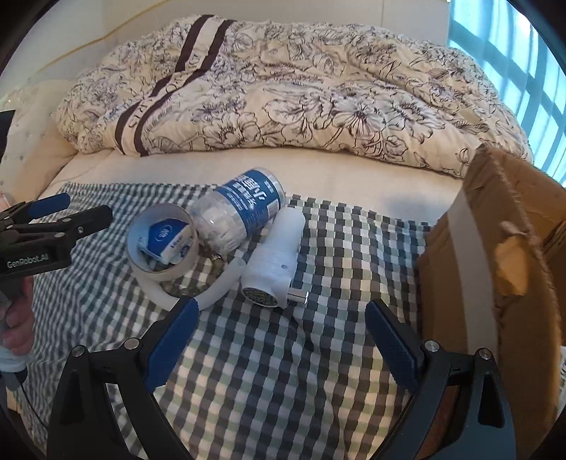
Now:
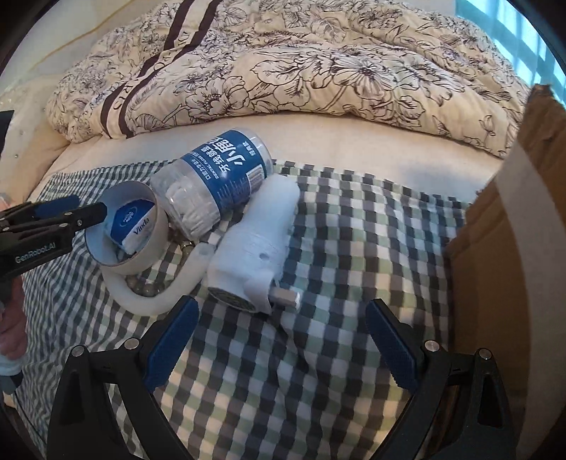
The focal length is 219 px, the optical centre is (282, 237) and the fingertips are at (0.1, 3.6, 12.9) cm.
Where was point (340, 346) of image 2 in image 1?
[336, 330]
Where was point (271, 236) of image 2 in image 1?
[287, 253]
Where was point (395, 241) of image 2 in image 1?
[375, 257]
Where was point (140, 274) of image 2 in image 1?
[174, 280]
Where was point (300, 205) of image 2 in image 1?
[305, 230]
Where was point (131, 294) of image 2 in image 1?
[168, 296]
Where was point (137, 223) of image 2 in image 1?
[173, 238]
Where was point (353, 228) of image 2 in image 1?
[344, 248]
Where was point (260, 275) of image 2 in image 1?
[282, 279]
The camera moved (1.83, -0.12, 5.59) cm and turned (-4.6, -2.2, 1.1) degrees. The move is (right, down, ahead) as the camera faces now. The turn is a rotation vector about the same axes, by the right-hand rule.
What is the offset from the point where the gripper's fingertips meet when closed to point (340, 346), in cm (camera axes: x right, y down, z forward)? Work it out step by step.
In image 1: (336, 330)
Lens distortion: large, but it mostly cancels out here
Without the rotation = (336, 330) rotated by (4.6, 2.2, -1.1) degrees = (345, 310)
Disparity in y = 310 - 346 = -36 px
Pixels from centre = 310 - 237 = 73 px
Depth = (focal length * move down - pixels from centre * move ahead) / disparity = (219 * (-0.12) - 73 * 5.59) / (-36) = (-26.28 - 408.07) / (-36) = -434.35 / (-36) = 12.1 cm
Right of the camera: about 3.6 cm
Down from the camera: about 6.8 cm
From the fingertips = (right, down, depth) - fingertips = (3.6, 6.8, 12.1) - (0.1, 3.6, 12.9) = (3.5, 3.2, -0.8) cm
Between the fingers? no
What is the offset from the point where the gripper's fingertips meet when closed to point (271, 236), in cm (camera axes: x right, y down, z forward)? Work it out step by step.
In image 1: (287, 253)
Lens distortion: small
Without the rotation = (287, 253) rotated by (4.6, 2.2, -1.1) degrees = (296, 235)
Disparity in x = 296 - 271 = 25 px
Pixels from centre = 296 - 282 = 14 px
Depth = (focal length * move right - pixels from centre * move ahead) / disparity = (219 * 1.83 - 14 * 5.59) / 25 = (400.77 - 78.26) / 25 = 322.51 / 25 = 12.9 cm
Right of the camera = (x - centre x) * depth / focal length = (271 - 282) * 12.9 / 219 = -0.6 cm
Down from the camera = (y - centre y) * depth / focal length = (236 - 237) * 12.9 / 219 = -0.1 cm
From the fingertips = (right, down, depth) - fingertips = (-0.6, -0.1, 12.9) - (0.1, 3.6, 12.9) = (-0.7, -3.7, 0.0) cm
Between the fingers? no
